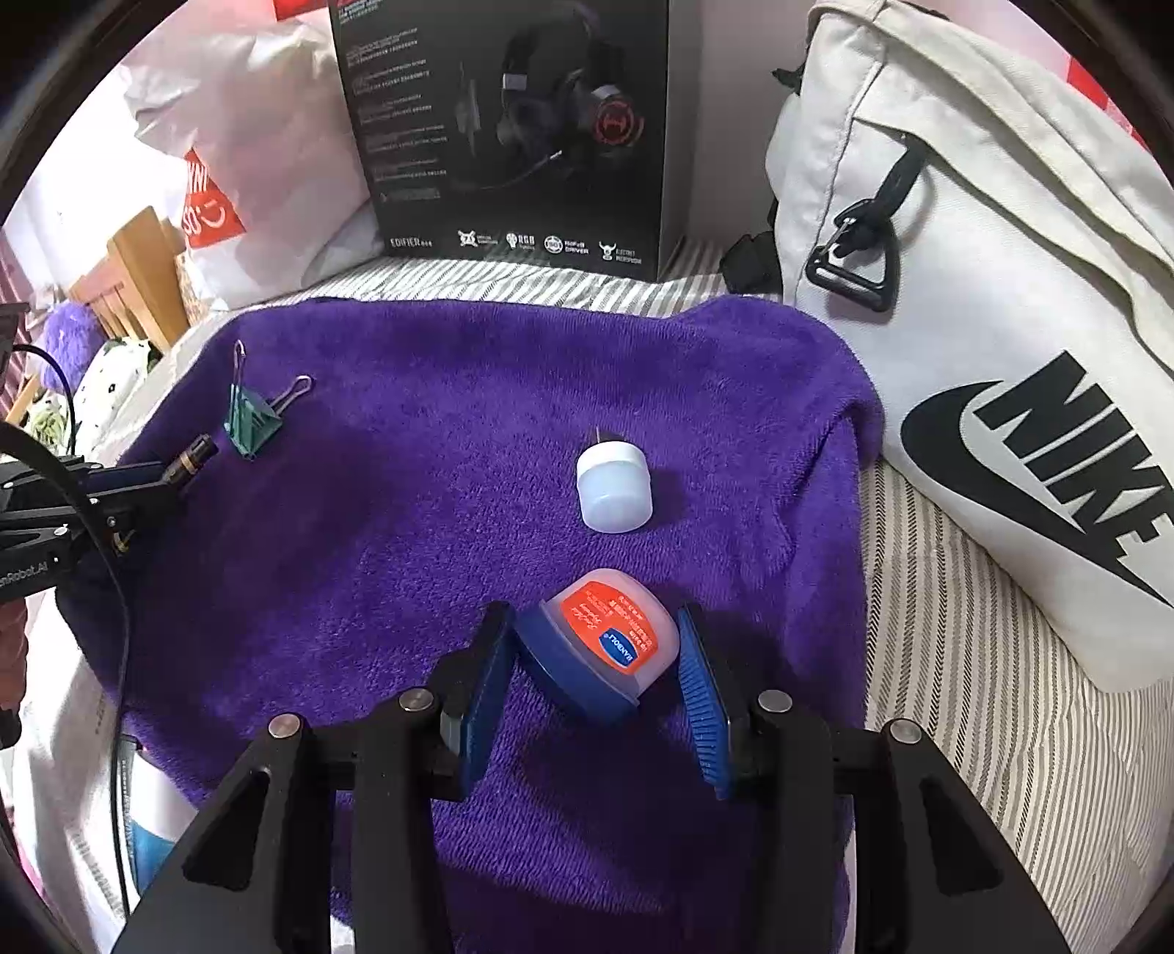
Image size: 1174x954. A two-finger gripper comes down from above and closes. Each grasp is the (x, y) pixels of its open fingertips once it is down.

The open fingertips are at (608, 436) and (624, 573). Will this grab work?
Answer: Yes

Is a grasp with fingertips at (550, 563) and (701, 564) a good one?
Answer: No

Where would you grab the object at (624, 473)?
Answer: [[545, 503], [679, 493]]

